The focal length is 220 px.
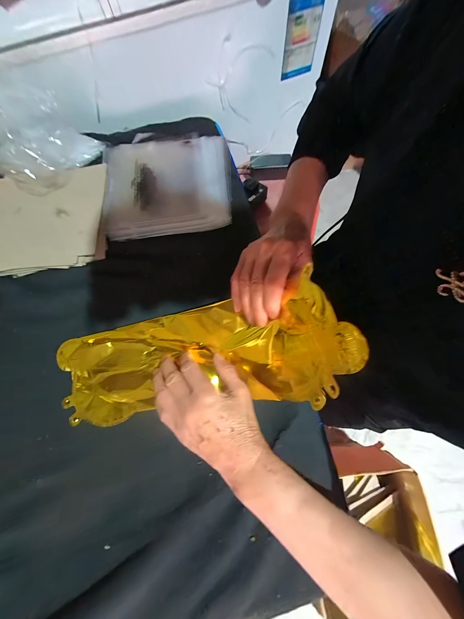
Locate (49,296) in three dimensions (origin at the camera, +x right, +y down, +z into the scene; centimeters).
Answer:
(-30.5, -2.2, 37.1)

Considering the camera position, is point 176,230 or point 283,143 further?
point 283,143

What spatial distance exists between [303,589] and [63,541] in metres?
0.271

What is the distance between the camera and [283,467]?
0.743 feet

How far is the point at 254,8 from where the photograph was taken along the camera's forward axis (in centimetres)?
49.2

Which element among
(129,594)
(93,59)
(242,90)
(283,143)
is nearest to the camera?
(129,594)

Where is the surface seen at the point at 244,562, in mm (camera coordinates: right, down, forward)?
(14, 277, 243)

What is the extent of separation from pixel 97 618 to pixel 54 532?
0.095 m

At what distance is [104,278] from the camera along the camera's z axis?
0.382 meters

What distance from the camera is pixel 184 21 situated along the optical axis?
484 millimetres

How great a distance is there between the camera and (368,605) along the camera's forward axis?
6.58 inches

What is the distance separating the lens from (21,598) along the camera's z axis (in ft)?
0.785

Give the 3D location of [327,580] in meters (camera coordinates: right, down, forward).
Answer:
(0.078, 0.224, 0.183)

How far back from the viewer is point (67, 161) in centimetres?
41.0

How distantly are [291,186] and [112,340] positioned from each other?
1.133ft

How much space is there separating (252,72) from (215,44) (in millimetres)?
117

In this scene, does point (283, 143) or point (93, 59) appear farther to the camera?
point (283, 143)

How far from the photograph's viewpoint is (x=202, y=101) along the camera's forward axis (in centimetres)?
63.7

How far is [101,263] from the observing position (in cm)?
38.0

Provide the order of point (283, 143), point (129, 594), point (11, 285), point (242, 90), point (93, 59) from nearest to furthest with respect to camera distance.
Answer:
point (129, 594) → point (11, 285) → point (93, 59) → point (242, 90) → point (283, 143)

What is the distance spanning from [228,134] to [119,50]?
12.57 inches

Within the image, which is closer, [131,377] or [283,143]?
[131,377]

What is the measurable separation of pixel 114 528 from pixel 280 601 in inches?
7.68
